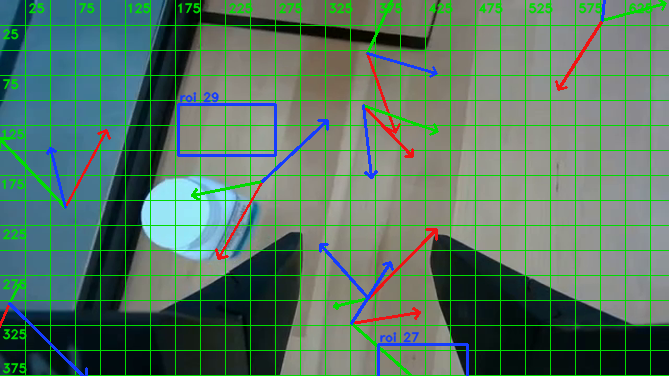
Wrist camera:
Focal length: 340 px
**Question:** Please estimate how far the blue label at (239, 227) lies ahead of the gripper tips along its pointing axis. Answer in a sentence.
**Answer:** Along the gripper's pointing direction, the blue label at (239, 227) lies ahead of the fingertips by 4.4 in.

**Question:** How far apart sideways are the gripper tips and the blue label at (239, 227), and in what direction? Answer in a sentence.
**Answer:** The left/right displacement of the blue label at (239, 227) relative to the tool tip is 3.0 in to the left.

